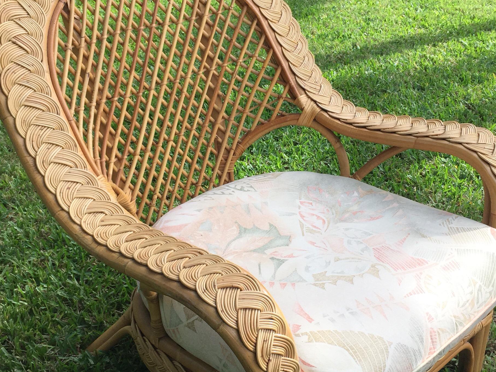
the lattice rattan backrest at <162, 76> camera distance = 171 centimetres.
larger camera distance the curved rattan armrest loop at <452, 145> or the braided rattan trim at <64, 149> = The curved rattan armrest loop.
